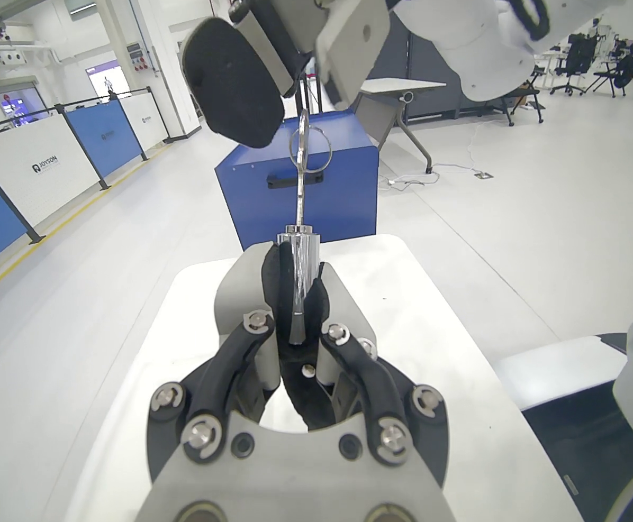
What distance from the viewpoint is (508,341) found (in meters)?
1.054

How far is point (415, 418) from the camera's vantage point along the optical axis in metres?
0.067

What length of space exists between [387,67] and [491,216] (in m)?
2.905

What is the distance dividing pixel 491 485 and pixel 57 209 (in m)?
4.298

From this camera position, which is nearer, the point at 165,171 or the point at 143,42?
the point at 165,171

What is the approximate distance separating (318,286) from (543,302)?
4.981 feet

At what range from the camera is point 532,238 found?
61.04 inches

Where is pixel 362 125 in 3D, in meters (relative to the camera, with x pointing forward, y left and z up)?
(2.894, -0.515, 1.531)

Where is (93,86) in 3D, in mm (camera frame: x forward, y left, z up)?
(4322, 4254, 3376)

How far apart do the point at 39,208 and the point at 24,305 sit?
1.692 m

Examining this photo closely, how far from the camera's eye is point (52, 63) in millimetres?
3650

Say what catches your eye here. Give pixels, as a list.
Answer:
- thin key ring (324,143)

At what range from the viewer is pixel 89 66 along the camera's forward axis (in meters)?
4.101

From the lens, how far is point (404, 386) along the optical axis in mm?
78

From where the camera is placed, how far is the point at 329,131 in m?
0.817

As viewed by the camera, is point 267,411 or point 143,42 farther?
point 143,42

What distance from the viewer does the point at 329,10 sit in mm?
121

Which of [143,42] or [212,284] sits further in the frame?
[143,42]
